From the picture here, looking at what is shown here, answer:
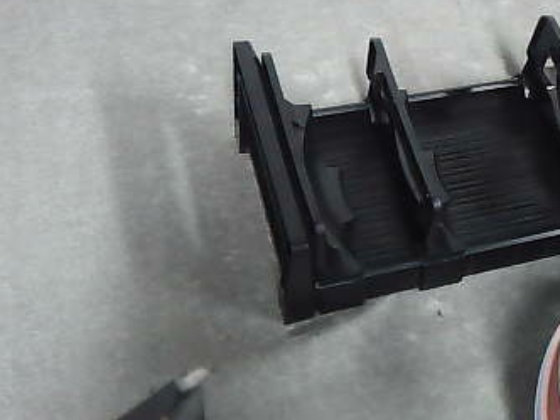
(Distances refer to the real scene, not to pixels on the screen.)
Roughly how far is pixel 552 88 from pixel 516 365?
16.0 cm

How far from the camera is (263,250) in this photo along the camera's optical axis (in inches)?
16.28

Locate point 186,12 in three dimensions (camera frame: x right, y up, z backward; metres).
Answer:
(-0.058, 0.125, -0.498)

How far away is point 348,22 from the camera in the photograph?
50.0 cm

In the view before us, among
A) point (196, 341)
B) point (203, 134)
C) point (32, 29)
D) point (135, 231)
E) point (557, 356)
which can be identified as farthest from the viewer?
point (32, 29)

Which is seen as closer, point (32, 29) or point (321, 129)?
point (321, 129)

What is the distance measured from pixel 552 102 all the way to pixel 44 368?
30.2 centimetres

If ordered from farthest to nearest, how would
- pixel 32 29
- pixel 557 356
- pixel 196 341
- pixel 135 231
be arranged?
pixel 32 29 → pixel 135 231 → pixel 196 341 → pixel 557 356

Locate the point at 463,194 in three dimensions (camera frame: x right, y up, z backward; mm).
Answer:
(103, 9, -424)

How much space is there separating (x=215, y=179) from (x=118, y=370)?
0.379 ft

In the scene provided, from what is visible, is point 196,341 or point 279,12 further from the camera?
point 279,12

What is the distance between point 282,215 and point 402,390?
0.373ft

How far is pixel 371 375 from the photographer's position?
37.9 centimetres

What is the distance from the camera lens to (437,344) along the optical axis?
0.388 meters

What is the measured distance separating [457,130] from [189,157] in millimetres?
156

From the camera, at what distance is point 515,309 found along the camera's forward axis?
1.309 ft

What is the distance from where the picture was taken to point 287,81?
47.3 centimetres

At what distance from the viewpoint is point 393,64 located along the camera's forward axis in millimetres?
483

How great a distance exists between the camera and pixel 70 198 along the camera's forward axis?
42.6 centimetres

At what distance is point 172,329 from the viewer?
1.280ft

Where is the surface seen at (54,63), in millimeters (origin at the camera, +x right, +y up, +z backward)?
(-130, 86, -472)

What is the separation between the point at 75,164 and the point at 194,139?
6.5cm

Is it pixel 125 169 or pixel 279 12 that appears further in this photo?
pixel 279 12
